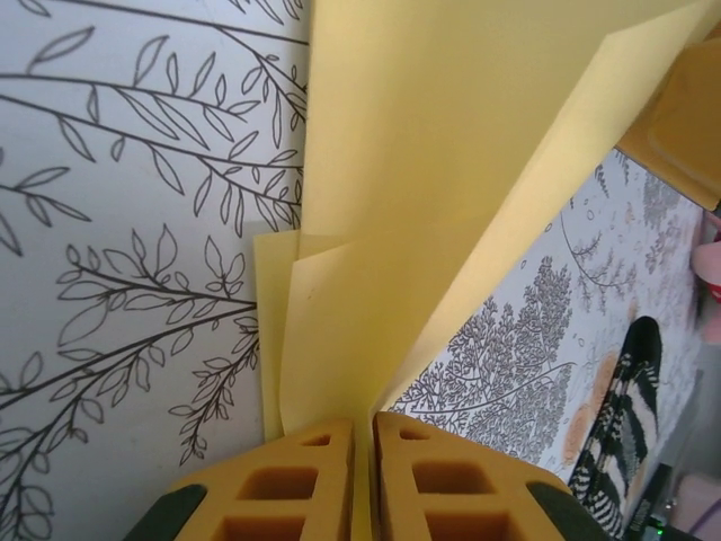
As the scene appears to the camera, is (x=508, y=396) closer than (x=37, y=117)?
No

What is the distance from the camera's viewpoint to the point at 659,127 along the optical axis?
0.230 feet

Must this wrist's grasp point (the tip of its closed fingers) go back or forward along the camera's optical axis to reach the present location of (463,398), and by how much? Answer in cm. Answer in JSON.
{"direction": "forward", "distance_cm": 4.0}

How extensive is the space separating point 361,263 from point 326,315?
0.46 inches

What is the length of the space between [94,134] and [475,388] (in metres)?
0.121

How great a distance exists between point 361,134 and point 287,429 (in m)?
0.057

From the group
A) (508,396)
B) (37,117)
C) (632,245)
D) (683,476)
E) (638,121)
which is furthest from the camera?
(683,476)

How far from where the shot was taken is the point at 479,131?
0.253ft

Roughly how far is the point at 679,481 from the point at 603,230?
47.8 cm

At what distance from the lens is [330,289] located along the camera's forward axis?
3.22 inches

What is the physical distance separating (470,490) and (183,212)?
0.063 meters

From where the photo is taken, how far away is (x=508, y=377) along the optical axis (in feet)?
0.504

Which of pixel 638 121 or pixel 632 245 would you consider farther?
pixel 632 245

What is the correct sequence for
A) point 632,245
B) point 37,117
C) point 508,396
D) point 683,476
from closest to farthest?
point 37,117 → point 508,396 → point 632,245 → point 683,476

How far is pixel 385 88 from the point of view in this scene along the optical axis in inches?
3.08

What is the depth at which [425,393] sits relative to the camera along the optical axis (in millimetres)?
118

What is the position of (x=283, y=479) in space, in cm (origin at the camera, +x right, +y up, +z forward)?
(-1.2, -3.4, 7.2)

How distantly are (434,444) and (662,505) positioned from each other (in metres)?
0.492

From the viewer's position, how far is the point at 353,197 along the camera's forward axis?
81 mm

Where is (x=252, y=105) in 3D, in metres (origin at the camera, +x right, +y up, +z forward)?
(-0.017, 0.027, 0.071)

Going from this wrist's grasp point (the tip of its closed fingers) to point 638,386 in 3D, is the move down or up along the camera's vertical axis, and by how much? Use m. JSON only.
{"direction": "down", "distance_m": 0.032}

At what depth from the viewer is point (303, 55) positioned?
3.02 inches

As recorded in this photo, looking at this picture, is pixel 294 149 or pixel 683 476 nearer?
pixel 294 149

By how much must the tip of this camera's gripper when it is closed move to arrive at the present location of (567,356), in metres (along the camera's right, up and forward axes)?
(0.091, -0.003, 0.100)

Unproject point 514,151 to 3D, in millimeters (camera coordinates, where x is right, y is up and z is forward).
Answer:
(27, 20, 74)

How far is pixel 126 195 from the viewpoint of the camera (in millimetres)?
60

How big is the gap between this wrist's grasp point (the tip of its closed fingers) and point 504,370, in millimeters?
74
